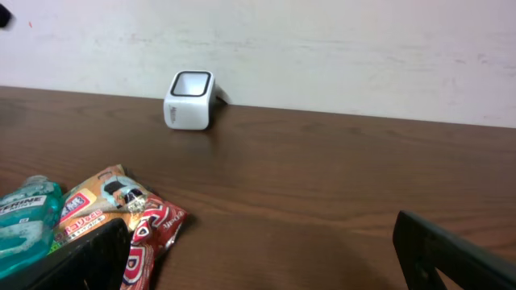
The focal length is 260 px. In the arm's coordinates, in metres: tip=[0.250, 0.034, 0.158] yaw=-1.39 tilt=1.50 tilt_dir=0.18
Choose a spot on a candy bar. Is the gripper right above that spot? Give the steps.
Candy bar: pixel (149, 234)
Spot straight below the gripper: below the image
Gap right in the image ~ -0.100 m
Gap up in the image ~ 0.108 m
Image right, in the arm's axes = (cos(yaw), sin(yaw)) = (cos(-1.39), sin(-1.39)) = (0.180, -0.984)
Image up, in the arm's axes = (-sin(yaw), cos(yaw)) = (0.984, 0.180)
Move = gap right * image right + gap up * image up = -0.100 * (0.180, -0.984) + 0.108 * (0.984, 0.180) = (0.088, 0.118) m
New position = tip + move = (0.250, 0.034) + (0.088, 0.118) = (0.338, 0.152) m
Length of the move = sqrt(0.088**2 + 0.118**2) = 0.147 m
Lined up (within 0.02 m)? 0.147 >= 0.02, so no
